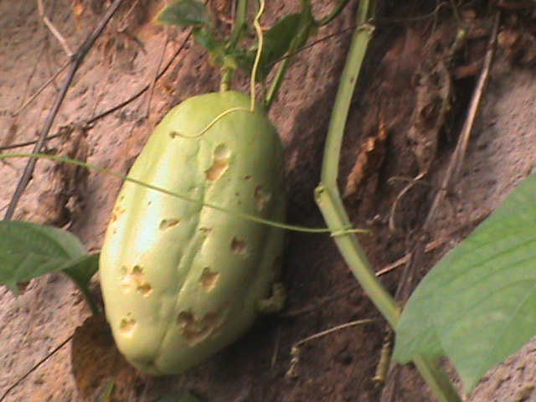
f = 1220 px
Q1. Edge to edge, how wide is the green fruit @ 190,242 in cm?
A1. 11.3 cm.

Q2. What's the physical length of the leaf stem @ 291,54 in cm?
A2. 8.2 cm.

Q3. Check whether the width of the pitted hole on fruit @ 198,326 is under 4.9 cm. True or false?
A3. True.

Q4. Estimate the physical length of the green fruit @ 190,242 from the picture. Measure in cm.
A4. 19.2 cm.

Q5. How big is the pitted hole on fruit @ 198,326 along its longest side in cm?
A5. 2.9 cm.

